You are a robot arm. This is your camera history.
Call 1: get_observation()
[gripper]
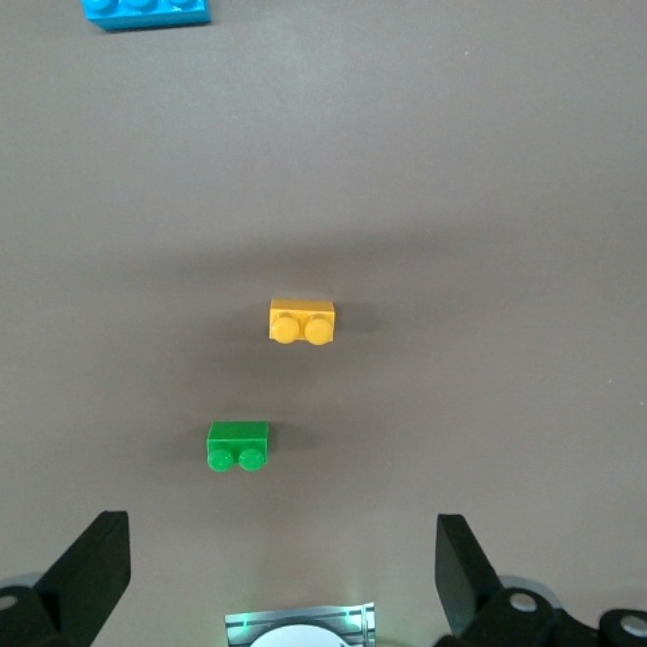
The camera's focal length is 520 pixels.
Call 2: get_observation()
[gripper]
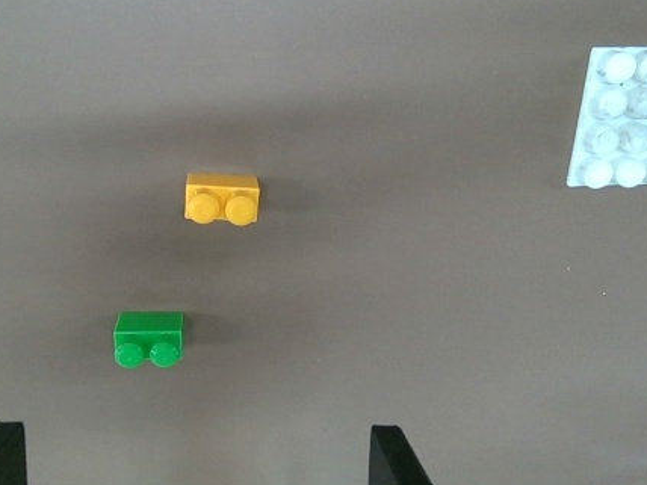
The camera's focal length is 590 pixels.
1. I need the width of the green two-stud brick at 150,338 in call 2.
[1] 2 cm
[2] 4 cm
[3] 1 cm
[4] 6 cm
4
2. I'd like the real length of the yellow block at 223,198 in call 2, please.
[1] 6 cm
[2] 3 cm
1
